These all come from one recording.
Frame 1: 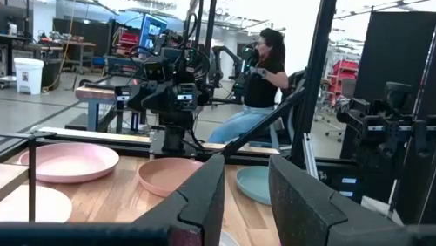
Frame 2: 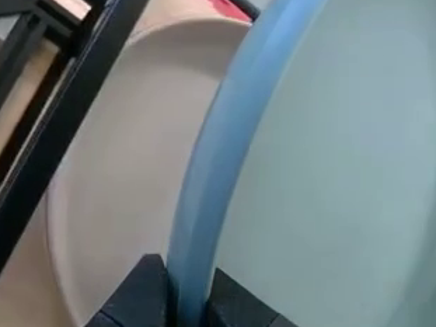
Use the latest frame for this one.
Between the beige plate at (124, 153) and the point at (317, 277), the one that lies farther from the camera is the beige plate at (124, 153).
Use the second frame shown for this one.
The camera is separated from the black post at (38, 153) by 0.15 m.
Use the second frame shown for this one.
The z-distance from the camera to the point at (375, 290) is 0.18 m.
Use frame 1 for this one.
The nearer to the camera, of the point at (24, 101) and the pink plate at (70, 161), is the pink plate at (70, 161).
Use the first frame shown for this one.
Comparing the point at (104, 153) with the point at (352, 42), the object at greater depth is the point at (352, 42).
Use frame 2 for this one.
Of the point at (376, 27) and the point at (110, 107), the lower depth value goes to the point at (376, 27).
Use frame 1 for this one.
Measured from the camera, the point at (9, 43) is 4.85 m away.
